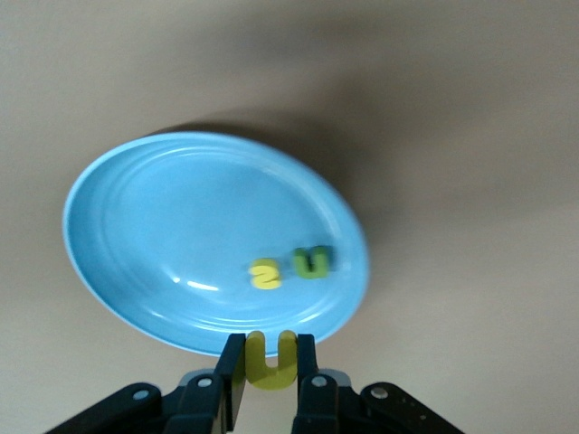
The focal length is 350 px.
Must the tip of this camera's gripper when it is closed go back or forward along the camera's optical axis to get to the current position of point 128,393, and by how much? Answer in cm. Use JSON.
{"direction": "back", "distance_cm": 5.6}

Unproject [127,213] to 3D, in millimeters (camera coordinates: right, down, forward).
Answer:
(-109, -5, 230)

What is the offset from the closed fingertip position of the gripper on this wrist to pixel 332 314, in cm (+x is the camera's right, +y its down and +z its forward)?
(4.0, 0.6, 9.1)

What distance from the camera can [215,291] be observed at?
0.886 ft

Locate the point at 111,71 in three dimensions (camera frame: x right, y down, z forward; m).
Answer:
(-0.095, -0.079, 0.183)

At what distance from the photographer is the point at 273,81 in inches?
7.15

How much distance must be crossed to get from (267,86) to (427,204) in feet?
0.398

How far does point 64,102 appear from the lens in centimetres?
19.4

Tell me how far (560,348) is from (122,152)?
0.370 meters

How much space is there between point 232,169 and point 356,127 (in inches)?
2.93

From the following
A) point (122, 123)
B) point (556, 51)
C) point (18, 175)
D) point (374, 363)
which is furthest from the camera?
point (374, 363)

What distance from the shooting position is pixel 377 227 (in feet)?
0.765

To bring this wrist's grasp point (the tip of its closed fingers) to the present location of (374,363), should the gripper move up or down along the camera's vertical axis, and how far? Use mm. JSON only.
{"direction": "down", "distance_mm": 70}

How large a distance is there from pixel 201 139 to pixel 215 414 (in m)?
0.129

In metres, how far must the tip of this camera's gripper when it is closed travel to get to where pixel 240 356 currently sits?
0.024

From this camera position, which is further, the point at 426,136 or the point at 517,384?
the point at 517,384

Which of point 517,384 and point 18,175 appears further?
point 517,384

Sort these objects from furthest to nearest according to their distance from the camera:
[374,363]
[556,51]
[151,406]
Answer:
1. [374,363]
2. [556,51]
3. [151,406]

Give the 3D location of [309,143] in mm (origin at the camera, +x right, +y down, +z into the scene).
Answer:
(10, -44, 200)

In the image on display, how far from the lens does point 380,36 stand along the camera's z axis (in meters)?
0.167

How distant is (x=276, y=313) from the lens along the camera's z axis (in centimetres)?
27.5

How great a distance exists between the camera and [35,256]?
26.7 cm

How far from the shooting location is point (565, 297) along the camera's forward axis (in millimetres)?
262

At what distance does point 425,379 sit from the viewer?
0.336 meters

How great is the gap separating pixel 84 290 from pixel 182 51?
21.6 cm

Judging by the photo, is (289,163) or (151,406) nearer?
(151,406)

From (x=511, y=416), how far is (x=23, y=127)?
1.642ft
